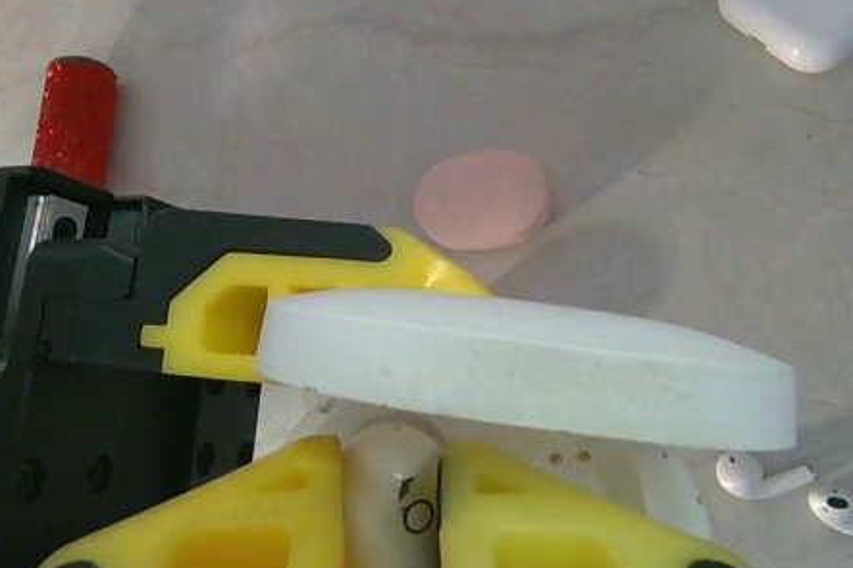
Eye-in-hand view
Turning the camera which way, right or left, would fail to move the red glittery cylinder at pixel 74,110 toward the centre of the frame?
=> Right
If a scanner read the photo column by column starting from the right, which would it reach first: the red glittery cylinder at pixel 74,110 or the held earbud at pixel 397,476?
=> The held earbud
